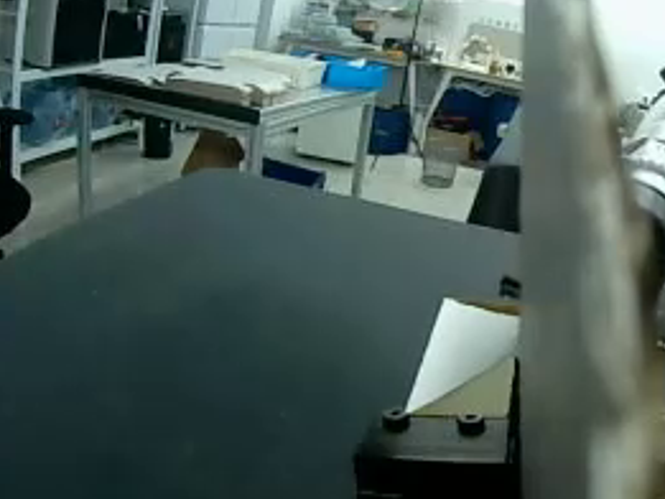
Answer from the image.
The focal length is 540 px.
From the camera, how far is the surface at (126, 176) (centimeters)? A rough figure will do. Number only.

290

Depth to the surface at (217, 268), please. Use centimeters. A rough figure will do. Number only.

55

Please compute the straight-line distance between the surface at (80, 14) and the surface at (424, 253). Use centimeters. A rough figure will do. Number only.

279

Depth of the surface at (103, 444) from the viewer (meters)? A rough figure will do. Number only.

0.32

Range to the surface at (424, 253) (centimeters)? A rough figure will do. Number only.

64

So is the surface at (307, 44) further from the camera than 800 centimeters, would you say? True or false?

false

